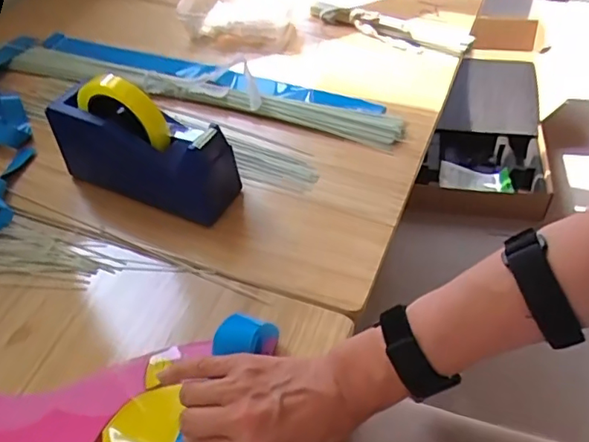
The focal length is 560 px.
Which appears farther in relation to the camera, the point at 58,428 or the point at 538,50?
the point at 538,50

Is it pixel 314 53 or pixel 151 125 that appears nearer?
pixel 151 125

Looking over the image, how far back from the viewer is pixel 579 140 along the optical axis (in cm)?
136.1

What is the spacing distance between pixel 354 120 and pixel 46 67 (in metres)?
0.471

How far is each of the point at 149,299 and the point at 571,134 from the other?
1162 millimetres

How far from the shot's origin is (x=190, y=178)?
55.9 cm

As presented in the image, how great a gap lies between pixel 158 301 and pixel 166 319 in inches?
0.78

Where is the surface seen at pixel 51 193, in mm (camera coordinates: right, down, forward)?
(-281, -32, 646)

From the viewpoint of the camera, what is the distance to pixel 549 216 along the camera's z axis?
4.208ft

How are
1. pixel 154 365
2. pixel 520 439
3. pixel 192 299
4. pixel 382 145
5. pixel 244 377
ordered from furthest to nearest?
1. pixel 382 145
2. pixel 192 299
3. pixel 154 365
4. pixel 520 439
5. pixel 244 377

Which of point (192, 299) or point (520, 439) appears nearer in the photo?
point (520, 439)

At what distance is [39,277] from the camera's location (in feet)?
1.849

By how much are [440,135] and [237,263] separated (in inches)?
37.25

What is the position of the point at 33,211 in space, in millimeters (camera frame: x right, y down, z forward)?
(-293, -10, 628)

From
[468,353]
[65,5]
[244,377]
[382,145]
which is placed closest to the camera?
[468,353]

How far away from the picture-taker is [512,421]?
91.8cm

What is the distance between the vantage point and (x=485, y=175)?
133.0cm

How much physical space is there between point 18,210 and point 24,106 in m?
0.210

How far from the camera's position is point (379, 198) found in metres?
0.615

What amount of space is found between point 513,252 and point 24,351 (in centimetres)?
43.0

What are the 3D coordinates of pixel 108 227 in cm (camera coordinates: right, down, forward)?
(-20.5, 0.7, 61.3)

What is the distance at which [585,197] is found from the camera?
1294 millimetres

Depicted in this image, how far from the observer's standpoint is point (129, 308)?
1.767ft
